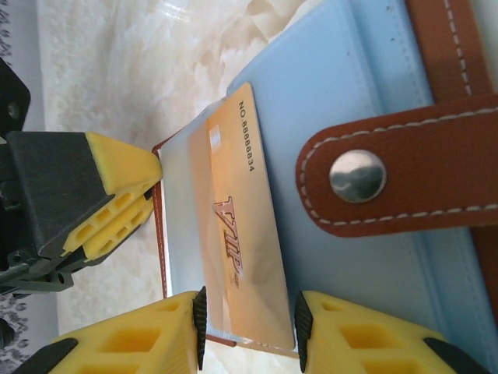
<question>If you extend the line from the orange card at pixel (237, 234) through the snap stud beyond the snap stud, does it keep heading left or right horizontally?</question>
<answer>right</answer>
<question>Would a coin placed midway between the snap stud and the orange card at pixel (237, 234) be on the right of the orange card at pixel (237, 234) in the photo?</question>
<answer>yes</answer>
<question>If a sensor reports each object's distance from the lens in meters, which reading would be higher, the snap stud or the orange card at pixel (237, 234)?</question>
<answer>the orange card</answer>
